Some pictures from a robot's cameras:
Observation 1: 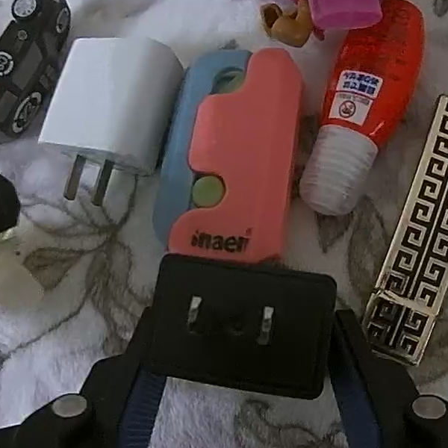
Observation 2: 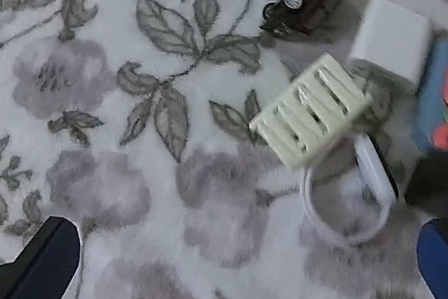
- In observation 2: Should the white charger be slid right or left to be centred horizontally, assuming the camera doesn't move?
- left
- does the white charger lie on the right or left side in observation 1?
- left
